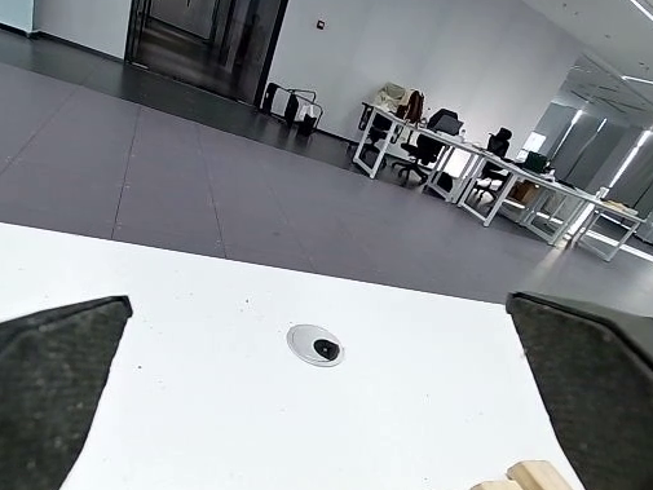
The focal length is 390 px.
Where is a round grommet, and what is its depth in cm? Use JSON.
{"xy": [313, 344], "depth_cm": 38.4}
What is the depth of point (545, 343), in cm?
8.2
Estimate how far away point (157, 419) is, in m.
0.256
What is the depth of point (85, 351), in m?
0.078
